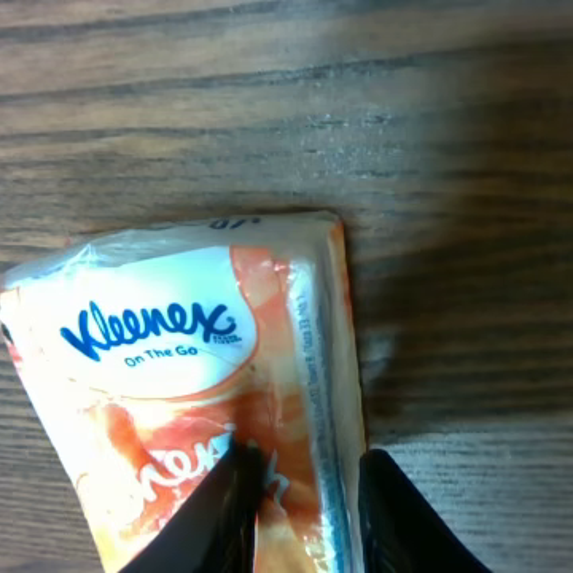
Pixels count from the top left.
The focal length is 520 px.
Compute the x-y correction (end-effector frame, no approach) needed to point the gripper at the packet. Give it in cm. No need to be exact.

left by 2 and up by 3

